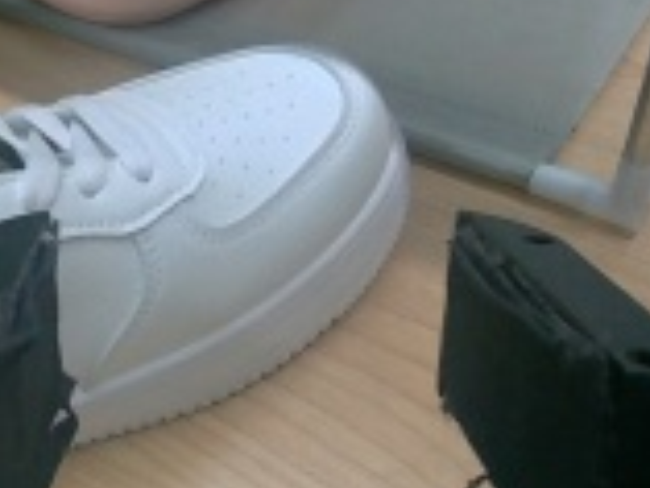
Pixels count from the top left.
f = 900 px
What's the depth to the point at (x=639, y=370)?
0.078m
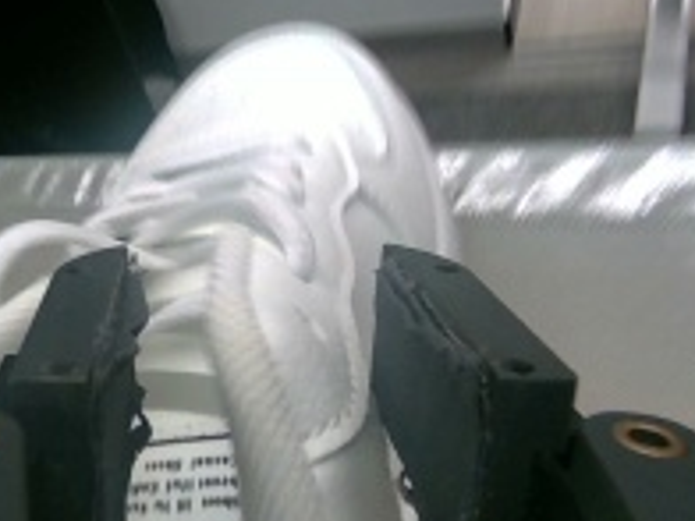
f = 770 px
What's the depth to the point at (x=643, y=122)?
1.450m
